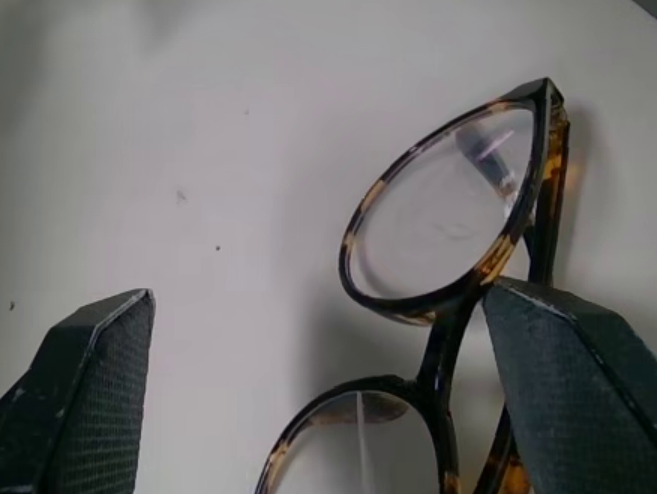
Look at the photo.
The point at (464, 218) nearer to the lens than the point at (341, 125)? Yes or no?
Yes.

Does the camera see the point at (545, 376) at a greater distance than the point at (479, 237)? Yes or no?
No.

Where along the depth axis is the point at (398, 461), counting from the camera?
Around 10.9 centimeters.

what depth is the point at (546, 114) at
About 12.5 centimeters.

